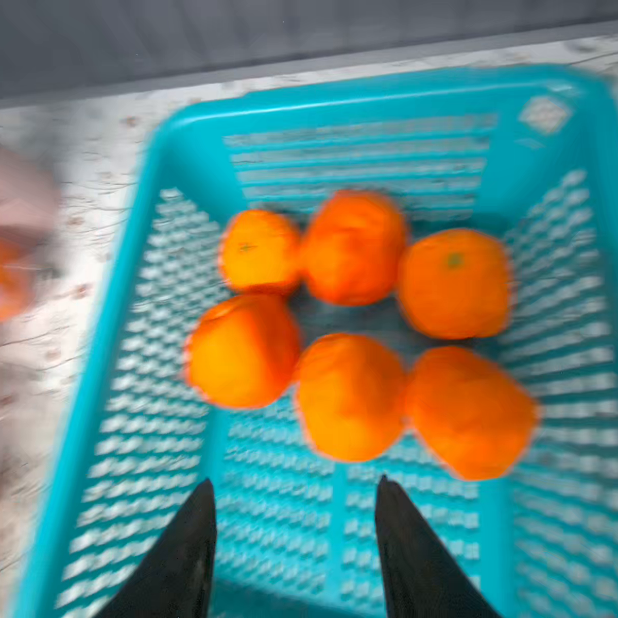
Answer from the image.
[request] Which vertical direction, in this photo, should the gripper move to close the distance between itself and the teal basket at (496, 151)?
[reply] up
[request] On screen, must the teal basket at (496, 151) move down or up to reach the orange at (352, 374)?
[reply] down
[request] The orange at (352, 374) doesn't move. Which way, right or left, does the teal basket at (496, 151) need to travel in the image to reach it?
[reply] left
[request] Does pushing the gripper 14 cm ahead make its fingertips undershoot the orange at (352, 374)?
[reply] no
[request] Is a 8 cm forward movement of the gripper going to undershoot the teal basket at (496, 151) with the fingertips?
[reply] yes
